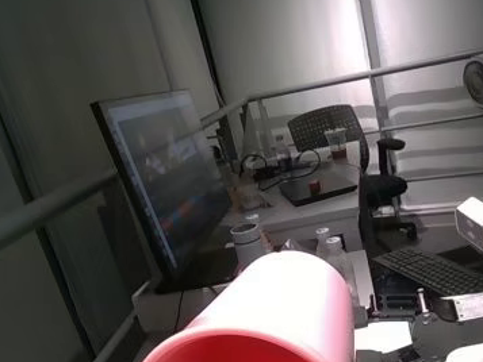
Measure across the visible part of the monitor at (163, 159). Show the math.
True span ≈ 34.9 cm
Edges: (139, 96), (198, 249)
Span in pixels = √((198 − 139)² + (249 − 96)²) = 164 px
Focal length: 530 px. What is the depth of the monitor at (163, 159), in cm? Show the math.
Distance = focal length × true span / span in pixels = 530 × 34.9 / 164 = 112.8 cm
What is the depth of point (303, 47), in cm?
319.0
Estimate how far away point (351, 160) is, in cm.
227.5
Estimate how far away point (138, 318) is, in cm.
124.7
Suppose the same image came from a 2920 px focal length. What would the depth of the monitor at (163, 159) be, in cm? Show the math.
Distance = focal length × true span / span in pixels = 2920 × 34.9 / 164 = 621.4 cm
